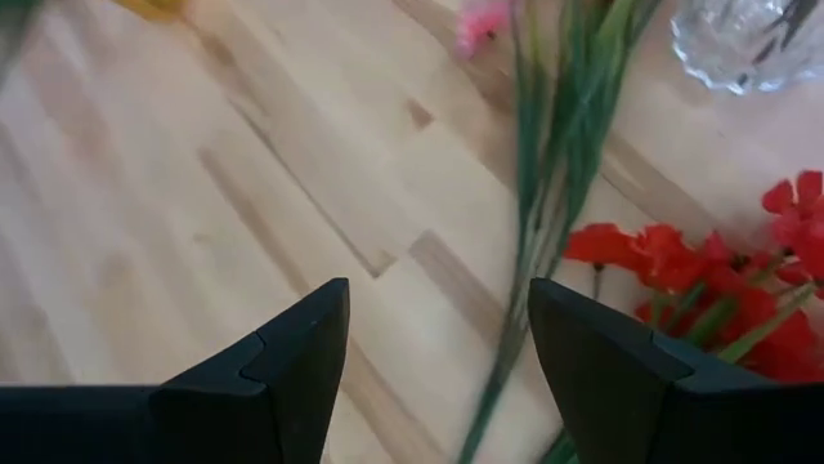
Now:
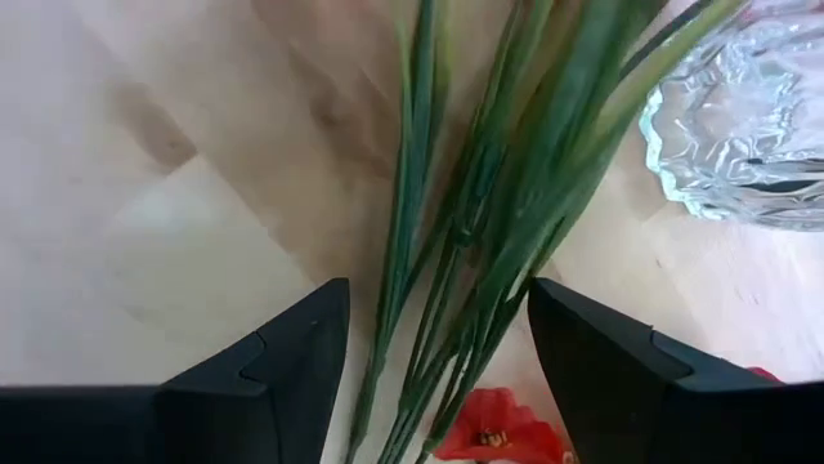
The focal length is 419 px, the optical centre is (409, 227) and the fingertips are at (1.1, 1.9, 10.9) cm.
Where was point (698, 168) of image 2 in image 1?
[725, 65]
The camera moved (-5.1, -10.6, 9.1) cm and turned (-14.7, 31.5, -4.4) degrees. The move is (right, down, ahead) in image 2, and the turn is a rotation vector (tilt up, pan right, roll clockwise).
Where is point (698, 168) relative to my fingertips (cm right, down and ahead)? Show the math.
Same point in image 1: (725, 65)
Lens distortion: small
With the camera's turn undone = (725, 65) rotated by (14.7, -31.5, 4.4) degrees = (479, -7)
Disparity in x = 479 - 698 = -219 px
Pixels from centre = 479 - 409 = 70 px
Depth = (focal length × move right - pixels from centre × move ahead) / disparity = (419 × (-5.1) - 70 × 9.1) / (-219) = (-2136.9 - 637) / (-219) = -2773.9 / (-219) = 12.7 cm
Right of the camera = (x - centre x) × depth / focal length = (698 - 409) × 12.7 / 419 = 8.8 cm
Down from the camera = (y - centre y) × depth / focal length = (168 - 227) × 12.7 / 419 = -1.8 cm
From the fingertips = (right, down, depth) - fingertips = (8.8, -1.8, 12.7) - (1.1, 1.9, 10.9) = (7.7, -3.7, 1.8) cm
Between the fingers? no
